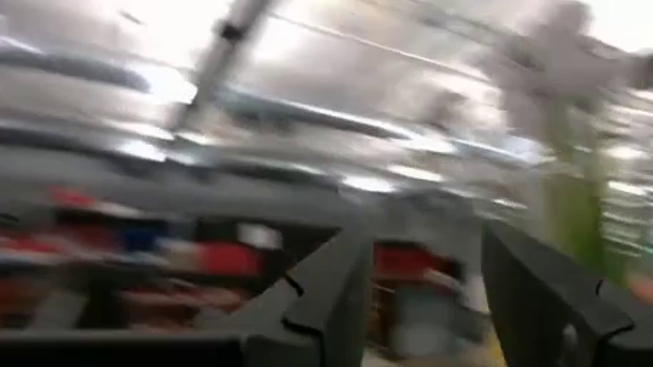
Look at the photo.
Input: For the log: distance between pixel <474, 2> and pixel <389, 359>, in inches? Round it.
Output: 91 in
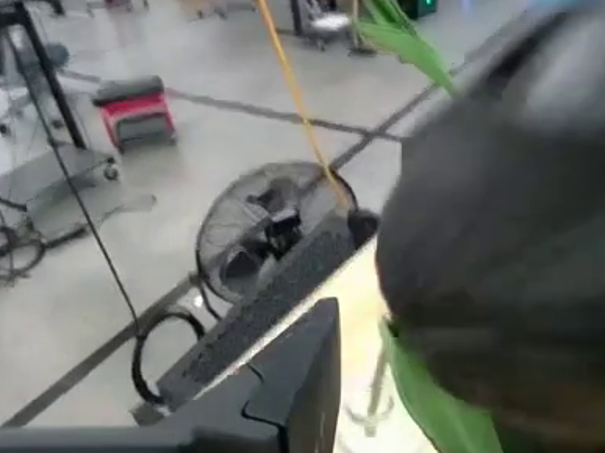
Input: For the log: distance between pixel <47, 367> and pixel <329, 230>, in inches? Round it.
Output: 45 in
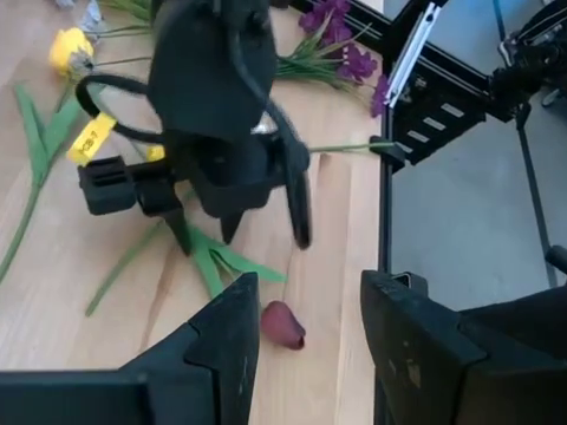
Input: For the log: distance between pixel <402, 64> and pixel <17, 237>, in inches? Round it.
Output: 21 in
